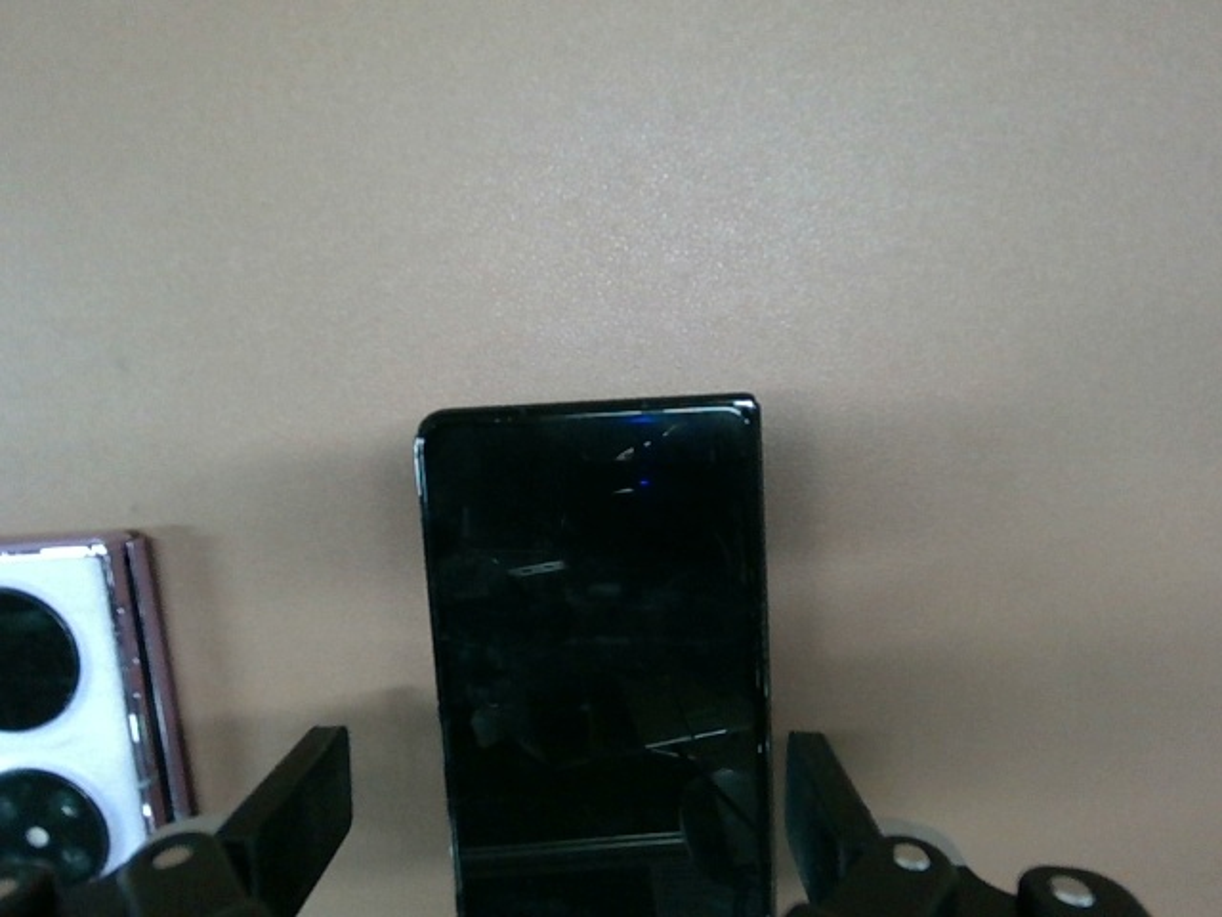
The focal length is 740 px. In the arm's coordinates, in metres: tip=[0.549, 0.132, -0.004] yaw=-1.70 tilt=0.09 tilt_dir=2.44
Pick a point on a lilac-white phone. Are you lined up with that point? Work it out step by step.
Lilac-white phone: pixel (67, 688)
Going straight down, the gripper lands at: (570, 746)
Offset right in the picture ≈ -0.106 m
Offset up in the picture ≈ 0.017 m
Picture right, in the arm's axes = (cos(yaw), sin(yaw)) = (cos(-1.70), sin(-1.70)) = (-0.129, -0.992)
Picture up, in the arm's axes = (-sin(yaw), cos(yaw)) = (0.992, -0.129)
Move = offset right × picture right + offset up × picture up = -0.106 × (-0.129, -0.992) + 0.017 × (0.992, -0.129) = (0.031, 0.103) m
Target = tip + move = (0.549, 0.132) + (0.031, 0.103) = (0.580, 0.235) m
Distance to move = √(0.031² + 0.103²) = 0.108 m
Lined up (within 0.02 m)? 0.108 ≥ 0.02, so no
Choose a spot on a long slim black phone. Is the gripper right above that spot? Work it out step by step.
Long slim black phone: pixel (594, 572)
Going straight down, the gripper lands at: (570, 746)
Offset right in the picture ≈ 0.007 m
Offset up in the picture ≈ 0.041 m
Picture right, in the arm's axes = (cos(yaw), sin(yaw)) = (cos(-1.70), sin(-1.70)) = (-0.129, -0.992)
Picture up, in the arm's axes = (-sin(yaw), cos(yaw)) = (0.992, -0.129)
Move = offset right × picture right + offset up × picture up = 0.007 × (-0.129, -0.992) + 0.041 × (0.992, -0.129) = (0.040, -0.012) m
Target = tip + move = (0.549, 0.132) + (0.040, -0.012) = (0.589, 0.120) m
Distance to move = √(0.040² + (-0.012)²) = 0.042 m
Lined up (within 0.02 m)? 0.042 ≥ 0.02, so no
